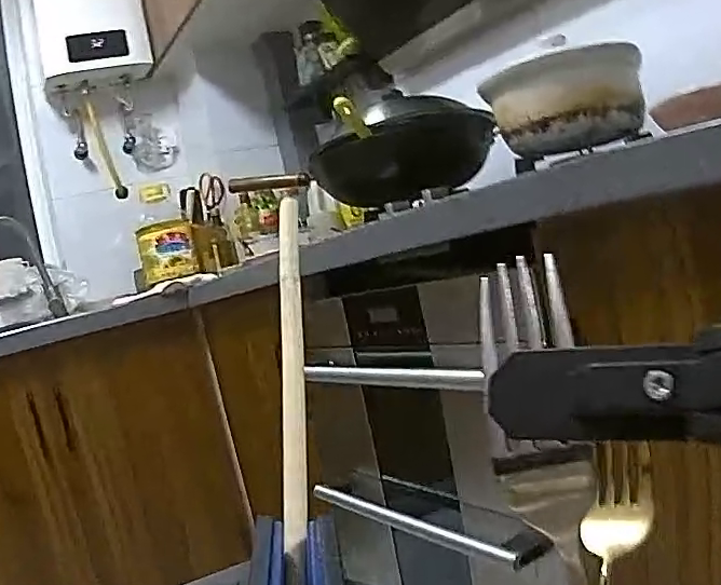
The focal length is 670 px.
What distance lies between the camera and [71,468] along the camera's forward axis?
1363 millimetres

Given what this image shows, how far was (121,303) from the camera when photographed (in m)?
1.463

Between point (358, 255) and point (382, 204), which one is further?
point (382, 204)

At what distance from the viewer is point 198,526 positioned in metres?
1.507

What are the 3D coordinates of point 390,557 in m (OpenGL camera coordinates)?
(0.054, -0.423, -1.013)

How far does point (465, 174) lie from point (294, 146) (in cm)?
95.3

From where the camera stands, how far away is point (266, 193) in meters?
1.944

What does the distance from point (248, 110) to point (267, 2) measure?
39.8cm

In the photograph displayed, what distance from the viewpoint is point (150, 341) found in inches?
58.88

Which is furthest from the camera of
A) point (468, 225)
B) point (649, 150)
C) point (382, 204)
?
point (382, 204)

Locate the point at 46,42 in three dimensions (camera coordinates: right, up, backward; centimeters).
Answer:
(-93.7, 80.5, -179.9)

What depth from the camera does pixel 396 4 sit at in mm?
1407

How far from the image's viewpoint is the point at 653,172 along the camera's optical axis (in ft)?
1.574

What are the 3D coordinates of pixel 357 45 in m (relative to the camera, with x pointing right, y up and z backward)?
(0.004, 0.615, -1.582)

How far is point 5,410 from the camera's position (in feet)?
4.275

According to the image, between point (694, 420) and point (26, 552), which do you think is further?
point (26, 552)

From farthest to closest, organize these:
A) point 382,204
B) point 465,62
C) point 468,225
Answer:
point 465,62 > point 382,204 > point 468,225

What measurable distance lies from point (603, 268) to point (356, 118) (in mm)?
577

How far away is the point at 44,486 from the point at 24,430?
0.137 m

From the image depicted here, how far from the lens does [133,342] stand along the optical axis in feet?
4.831

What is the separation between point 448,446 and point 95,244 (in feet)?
4.991

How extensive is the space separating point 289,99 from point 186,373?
91.2cm

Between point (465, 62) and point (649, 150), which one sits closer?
point (649, 150)
